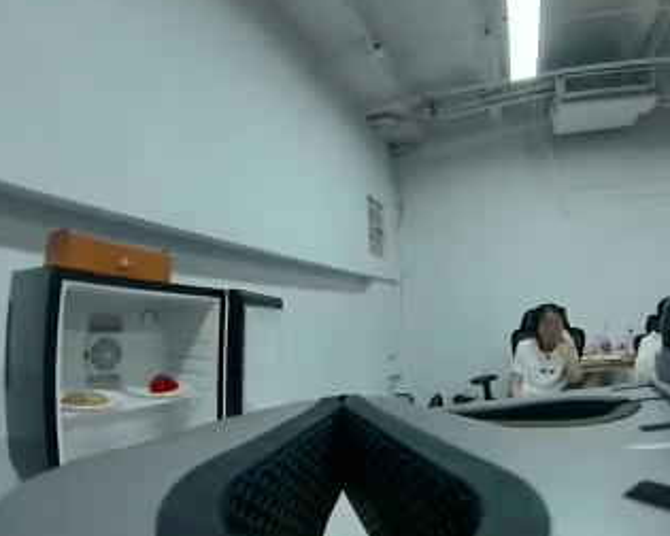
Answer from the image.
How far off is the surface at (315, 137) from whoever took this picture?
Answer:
2.12 m
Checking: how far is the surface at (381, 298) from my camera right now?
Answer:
3.16 m
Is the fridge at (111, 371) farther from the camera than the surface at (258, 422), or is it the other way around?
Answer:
the fridge at (111, 371)
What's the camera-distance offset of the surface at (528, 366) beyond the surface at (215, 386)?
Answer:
1.05 m
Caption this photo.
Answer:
A robot gripper's view of a room with an open mini fridge holding two plates and people seated in the background.
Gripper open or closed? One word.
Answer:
Closed
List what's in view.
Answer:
Gripper, fridge, plates, red item, orange box, people, chairs, table, bottles, ceiling light, air conditioner
